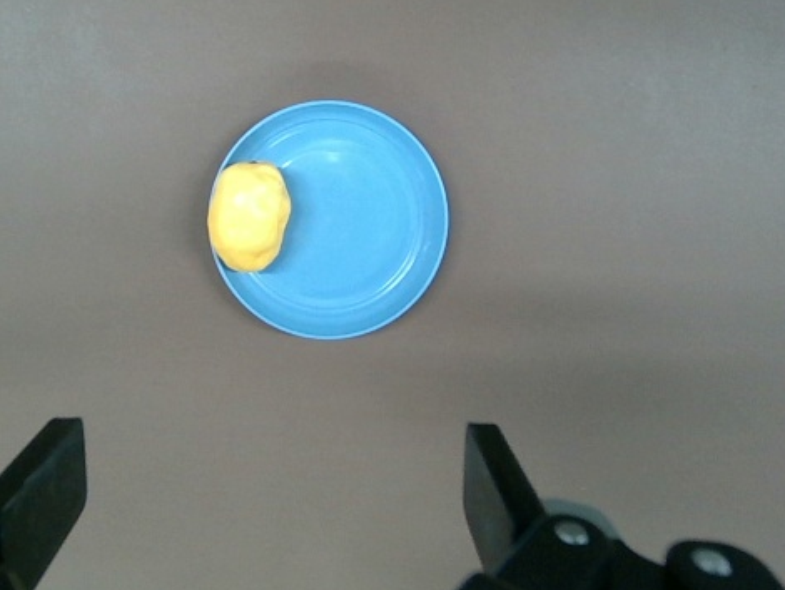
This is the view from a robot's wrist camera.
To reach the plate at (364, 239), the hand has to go right.
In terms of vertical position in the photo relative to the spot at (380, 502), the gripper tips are further up.
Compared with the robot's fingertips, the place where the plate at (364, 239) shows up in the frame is higher.
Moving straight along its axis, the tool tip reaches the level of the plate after 39 centimetres.
